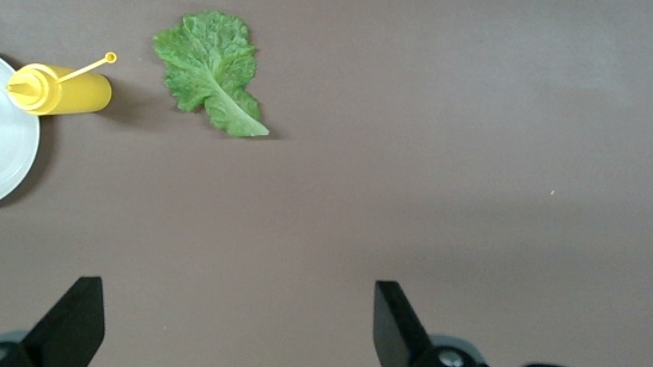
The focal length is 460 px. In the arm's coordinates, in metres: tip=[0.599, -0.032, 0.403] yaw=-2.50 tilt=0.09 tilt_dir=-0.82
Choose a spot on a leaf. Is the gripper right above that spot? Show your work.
Leaf: at (205, 52)
Spot straight below the gripper: (264, 163)
Offset right in the image: about -0.069 m
Offset up in the image: about 0.134 m
Image right, in the arm's axes = (cos(yaw), sin(yaw)) = (cos(-2.50), sin(-2.50)) = (-0.801, -0.598)
Image up, in the arm's axes = (-sin(yaw), cos(yaw)) = (0.598, -0.801)
Move = offset right * image right + offset up * image up = -0.069 * (-0.801, -0.598) + 0.134 * (0.598, -0.801) = (0.135, -0.066) m
Goal = tip + move = (0.599, -0.032) + (0.135, -0.066) = (0.734, -0.098) m
Distance to move = sqrt(0.135^2 + (-0.066)^2) = 0.150 m
Lined up (within 0.02 m)? 0.150 >= 0.02, so no
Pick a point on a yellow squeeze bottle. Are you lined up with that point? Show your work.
Yellow squeeze bottle: at (46, 90)
Spot straight below the gripper: (264, 163)
Offset right in the image: about -0.194 m
Offset up in the image: about 0.085 m
Image right, in the arm's axes = (cos(yaw), sin(yaw)) = (cos(-2.50), sin(-2.50)) = (-0.801, -0.598)
Image up, in the arm's axes = (-sin(yaw), cos(yaw)) = (0.598, -0.801)
Move = offset right * image right + offset up * image up = -0.194 * (-0.801, -0.598) + 0.085 * (0.598, -0.801) = (0.206, 0.048) m
Goal = tip + move = (0.599, -0.032) + (0.206, 0.048) = (0.805, 0.016) m
Distance to move = sqrt(0.206^2 + 0.048^2) = 0.212 m
Lined up (within 0.02 m)? 0.212 >= 0.02, so no
